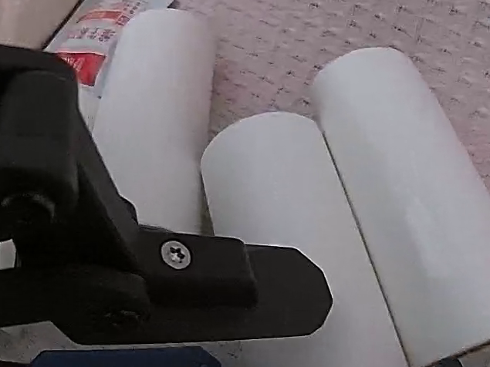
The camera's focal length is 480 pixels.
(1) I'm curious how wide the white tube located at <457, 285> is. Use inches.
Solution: roughly 1.7 in
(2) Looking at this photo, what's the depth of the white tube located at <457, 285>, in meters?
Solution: roughly 0.132 m
